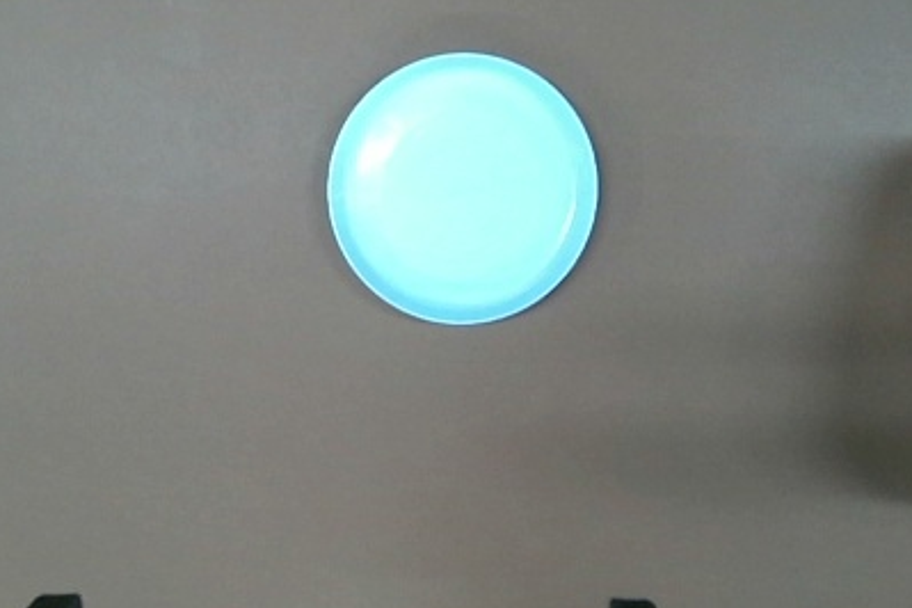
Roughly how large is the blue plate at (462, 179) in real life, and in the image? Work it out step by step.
True size ≈ 18.6 cm
Opposite edges: (462, 53), (462, 323)
Size in the image = 323 - 53 = 270 px
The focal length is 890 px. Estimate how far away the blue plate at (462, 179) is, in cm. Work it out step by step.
Depth = focal length * true size / size in the image = 890 * 18.6 / 270 = 61.3 cm
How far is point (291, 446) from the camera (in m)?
0.659
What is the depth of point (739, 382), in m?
0.629
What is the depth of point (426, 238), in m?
0.629
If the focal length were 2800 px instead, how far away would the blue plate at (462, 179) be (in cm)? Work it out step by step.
Depth = focal length * true size / size in the image = 2800 * 18.6 / 270 = 192.9 cm
